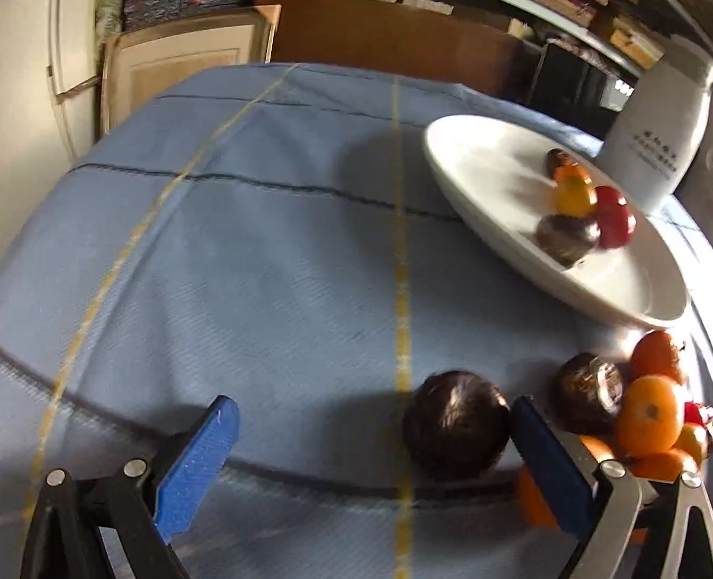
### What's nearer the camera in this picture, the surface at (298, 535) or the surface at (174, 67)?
surface at (298, 535)

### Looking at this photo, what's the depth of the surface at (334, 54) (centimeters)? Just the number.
85.8

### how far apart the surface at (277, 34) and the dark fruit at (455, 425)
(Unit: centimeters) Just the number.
115.4

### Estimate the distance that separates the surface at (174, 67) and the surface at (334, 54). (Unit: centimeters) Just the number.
53.5

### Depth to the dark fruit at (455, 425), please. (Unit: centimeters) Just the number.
9.9

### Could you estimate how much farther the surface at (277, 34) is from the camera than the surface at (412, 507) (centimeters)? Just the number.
69.9

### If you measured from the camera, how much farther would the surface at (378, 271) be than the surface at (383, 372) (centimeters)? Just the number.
3.6

